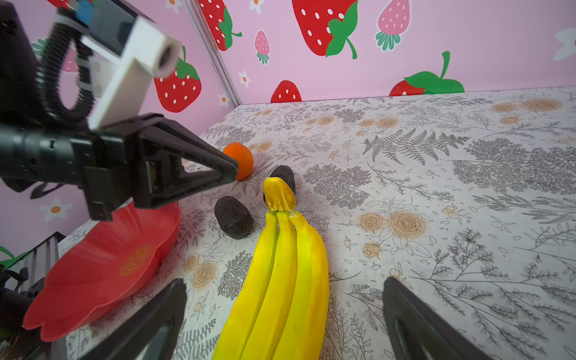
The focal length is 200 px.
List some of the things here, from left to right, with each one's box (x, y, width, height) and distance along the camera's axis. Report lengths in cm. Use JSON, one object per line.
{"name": "red plastic bowl", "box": [23, 203, 159, 139], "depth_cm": 39.6}
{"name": "yellow banana bunch", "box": [212, 178, 117, 182], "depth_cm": 19.3}

